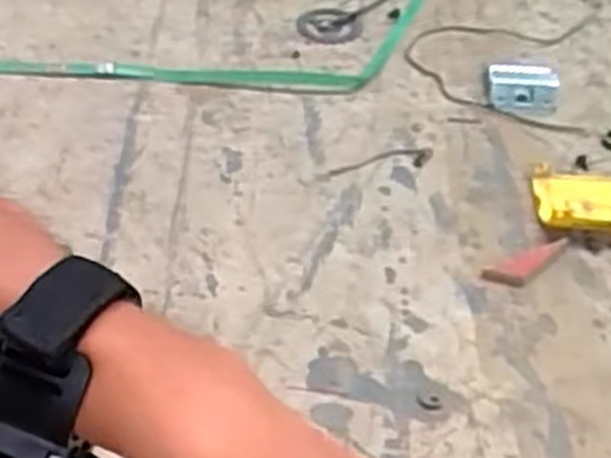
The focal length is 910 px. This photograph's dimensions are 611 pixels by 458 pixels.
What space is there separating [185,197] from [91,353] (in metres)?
0.774

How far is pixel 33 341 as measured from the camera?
0.834ft

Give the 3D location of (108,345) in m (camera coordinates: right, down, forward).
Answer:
(-0.059, 0.035, 0.264)

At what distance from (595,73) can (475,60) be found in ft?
0.489

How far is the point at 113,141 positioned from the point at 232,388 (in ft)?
2.771

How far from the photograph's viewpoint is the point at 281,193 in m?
1.052

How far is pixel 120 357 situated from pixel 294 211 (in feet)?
2.522

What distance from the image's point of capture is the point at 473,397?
2.839 feet

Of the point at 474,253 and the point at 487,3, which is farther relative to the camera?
the point at 487,3

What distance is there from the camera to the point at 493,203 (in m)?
1.047

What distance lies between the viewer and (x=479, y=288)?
960 millimetres

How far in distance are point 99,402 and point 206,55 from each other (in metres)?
0.972

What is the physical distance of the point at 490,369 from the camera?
89.0 centimetres

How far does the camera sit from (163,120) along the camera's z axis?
1.100m

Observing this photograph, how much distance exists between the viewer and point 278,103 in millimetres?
1140

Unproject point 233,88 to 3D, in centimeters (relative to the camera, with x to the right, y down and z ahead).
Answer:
(-9.2, -17.5, 115.2)

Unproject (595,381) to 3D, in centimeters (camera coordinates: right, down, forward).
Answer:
(26.9, 14.5, 89.4)

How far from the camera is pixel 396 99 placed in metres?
1.161

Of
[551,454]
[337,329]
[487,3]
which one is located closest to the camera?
[551,454]

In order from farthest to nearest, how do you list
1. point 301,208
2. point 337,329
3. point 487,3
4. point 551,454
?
1. point 487,3
2. point 301,208
3. point 337,329
4. point 551,454

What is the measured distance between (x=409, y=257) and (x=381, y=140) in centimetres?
18.4

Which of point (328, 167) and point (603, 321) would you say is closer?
point (603, 321)

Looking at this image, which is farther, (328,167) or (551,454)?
(328,167)
